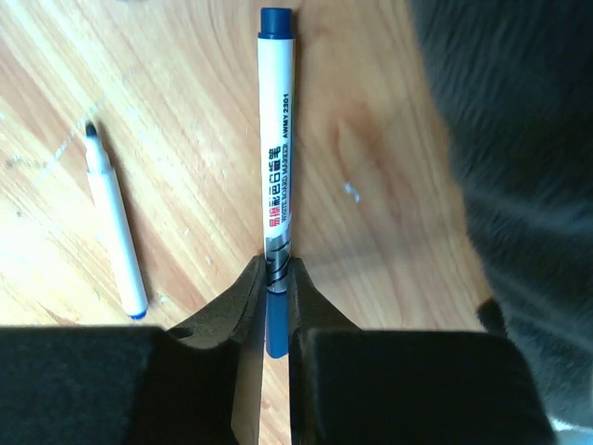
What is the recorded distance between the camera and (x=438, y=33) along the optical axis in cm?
10.5

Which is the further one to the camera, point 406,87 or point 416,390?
point 406,87

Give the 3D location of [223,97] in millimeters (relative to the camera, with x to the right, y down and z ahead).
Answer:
(-23, -40, 116)

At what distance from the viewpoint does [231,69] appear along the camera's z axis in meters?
0.112

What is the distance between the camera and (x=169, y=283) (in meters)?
0.159

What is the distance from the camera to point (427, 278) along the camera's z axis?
0.156 metres

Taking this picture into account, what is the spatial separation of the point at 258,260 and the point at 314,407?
4.40 inches

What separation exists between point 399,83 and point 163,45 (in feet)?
0.242

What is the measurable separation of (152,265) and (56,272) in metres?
0.044

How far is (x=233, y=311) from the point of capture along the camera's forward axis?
0.291 ft

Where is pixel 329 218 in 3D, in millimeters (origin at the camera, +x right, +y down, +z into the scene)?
(14, -1, 140)

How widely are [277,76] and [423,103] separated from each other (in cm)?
5.1

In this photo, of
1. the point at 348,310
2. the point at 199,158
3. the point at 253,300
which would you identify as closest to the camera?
the point at 253,300

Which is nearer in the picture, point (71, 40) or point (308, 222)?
point (71, 40)

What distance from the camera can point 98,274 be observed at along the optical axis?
0.516 feet

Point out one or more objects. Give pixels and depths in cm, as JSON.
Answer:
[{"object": "white-barrelled marker", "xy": [275, 167], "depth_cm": 11.4}]

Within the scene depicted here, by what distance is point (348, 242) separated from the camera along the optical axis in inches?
5.76

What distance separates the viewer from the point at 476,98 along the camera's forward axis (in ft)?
0.377
